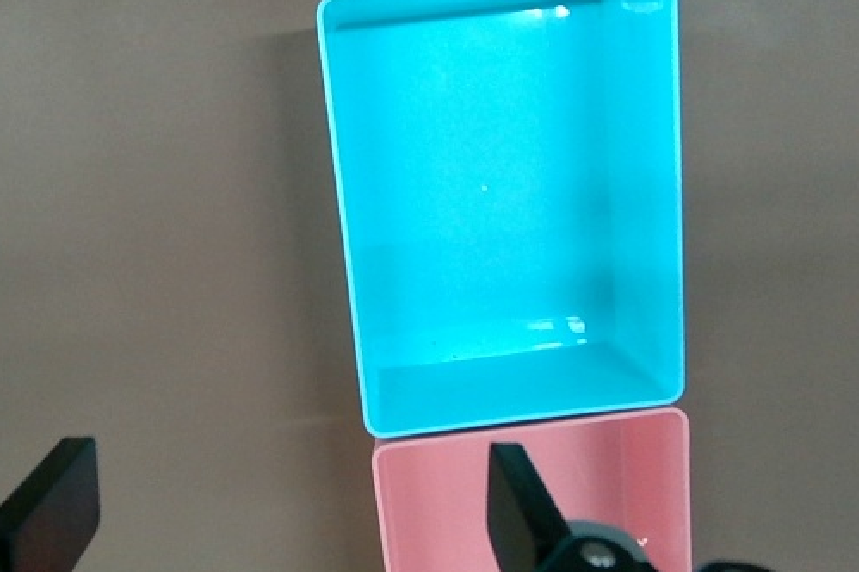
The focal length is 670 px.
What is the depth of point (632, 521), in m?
0.60
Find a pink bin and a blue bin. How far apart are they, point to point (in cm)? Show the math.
Pink bin: pixel (611, 469), depth ≈ 60.6 cm
Blue bin: pixel (505, 104), depth ≈ 54.9 cm
Offset in the image plane ≈ 34.3 cm
Depth offset = 60.6 − 54.9 = 5.7 cm
Distance = √(offset in the image plane² + depth offset²) = √(34.3² + 5.7²) = 34.8 cm
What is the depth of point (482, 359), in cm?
58.3
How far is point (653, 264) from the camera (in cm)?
50.5
